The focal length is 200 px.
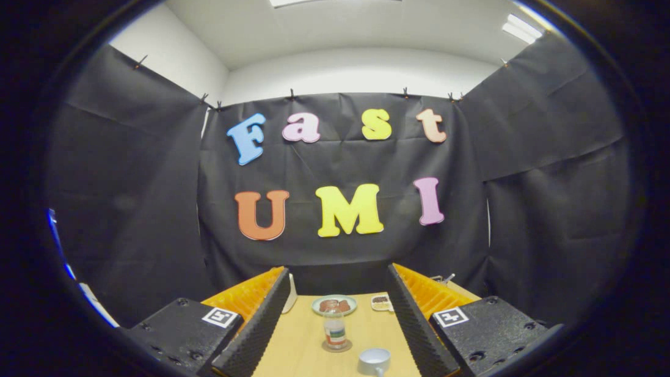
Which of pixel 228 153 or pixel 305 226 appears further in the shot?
pixel 228 153

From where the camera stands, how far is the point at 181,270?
2.430 ft

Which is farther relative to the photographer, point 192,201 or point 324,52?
point 324,52

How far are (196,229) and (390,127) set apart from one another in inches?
54.74

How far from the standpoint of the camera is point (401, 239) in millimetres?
996

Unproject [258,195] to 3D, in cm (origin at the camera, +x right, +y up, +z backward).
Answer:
(-43.2, -4.2, -106.7)

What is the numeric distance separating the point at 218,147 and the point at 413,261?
4.702ft

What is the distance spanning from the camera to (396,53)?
1.463 metres

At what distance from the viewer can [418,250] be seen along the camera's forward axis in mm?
984

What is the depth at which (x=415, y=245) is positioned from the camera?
0.990 meters

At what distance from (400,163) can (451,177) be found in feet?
1.127

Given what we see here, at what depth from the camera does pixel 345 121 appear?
1.202 m

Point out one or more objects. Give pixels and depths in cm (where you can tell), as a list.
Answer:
- round coaster (336, 348)
- plate (334, 305): 73.5 cm
- small dish (380, 302): 74.2 cm
- cup (374, 362)
- worktop (289, 362)

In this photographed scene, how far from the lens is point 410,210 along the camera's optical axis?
1.039 m

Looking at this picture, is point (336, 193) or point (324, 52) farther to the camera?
point (324, 52)

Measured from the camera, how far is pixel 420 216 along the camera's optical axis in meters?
1.026

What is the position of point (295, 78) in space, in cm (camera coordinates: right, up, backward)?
(-32.8, 103.5, -138.5)

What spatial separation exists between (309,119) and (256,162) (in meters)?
0.455
